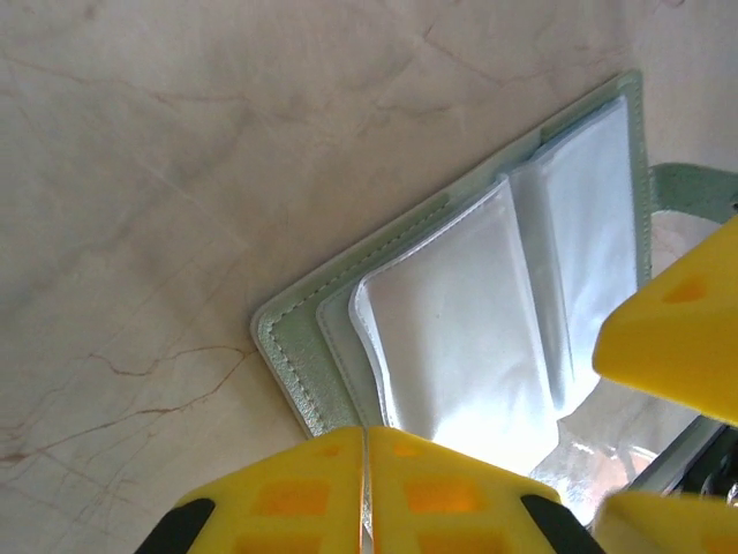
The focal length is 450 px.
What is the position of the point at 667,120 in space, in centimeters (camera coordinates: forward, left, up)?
(18.7, -12.7, 6.6)

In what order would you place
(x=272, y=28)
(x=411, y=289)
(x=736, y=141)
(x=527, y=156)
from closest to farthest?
(x=272, y=28)
(x=411, y=289)
(x=527, y=156)
(x=736, y=141)

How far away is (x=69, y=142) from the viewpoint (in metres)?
0.069

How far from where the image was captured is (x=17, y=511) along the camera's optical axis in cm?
7.5

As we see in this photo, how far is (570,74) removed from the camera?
14.1cm

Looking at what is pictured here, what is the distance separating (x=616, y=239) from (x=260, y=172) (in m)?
0.141

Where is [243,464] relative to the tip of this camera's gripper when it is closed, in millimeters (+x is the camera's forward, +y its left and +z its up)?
(7, 27, -6)

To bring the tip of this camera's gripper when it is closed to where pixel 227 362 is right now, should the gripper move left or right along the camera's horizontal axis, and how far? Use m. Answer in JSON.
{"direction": "left", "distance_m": 0.028}

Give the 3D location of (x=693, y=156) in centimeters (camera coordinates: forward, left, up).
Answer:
(21.1, -15.6, 5.7)

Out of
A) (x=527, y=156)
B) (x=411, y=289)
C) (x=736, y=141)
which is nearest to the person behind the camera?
(x=411, y=289)

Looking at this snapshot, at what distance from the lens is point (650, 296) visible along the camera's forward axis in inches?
3.00

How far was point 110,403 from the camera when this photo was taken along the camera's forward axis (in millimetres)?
80

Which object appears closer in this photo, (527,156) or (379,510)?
(379,510)

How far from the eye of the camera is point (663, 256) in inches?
8.35

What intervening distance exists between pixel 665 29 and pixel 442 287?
0.475 ft

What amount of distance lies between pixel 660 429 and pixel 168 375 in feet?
0.942

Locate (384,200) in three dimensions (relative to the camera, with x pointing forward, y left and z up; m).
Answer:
(0.107, -0.005, 0.019)

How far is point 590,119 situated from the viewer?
0.486 ft

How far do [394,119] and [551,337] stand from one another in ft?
0.306

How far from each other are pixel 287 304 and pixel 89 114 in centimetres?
4.9

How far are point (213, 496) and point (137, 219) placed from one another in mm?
46

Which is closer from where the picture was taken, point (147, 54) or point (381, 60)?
point (147, 54)

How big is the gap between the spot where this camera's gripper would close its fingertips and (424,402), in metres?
0.035

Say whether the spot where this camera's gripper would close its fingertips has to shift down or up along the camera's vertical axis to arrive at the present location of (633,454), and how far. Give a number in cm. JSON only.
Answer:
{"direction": "down", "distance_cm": 6.2}

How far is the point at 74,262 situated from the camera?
0.072 meters

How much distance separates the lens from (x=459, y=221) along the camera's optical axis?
0.119 m

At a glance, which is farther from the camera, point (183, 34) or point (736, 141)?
point (736, 141)
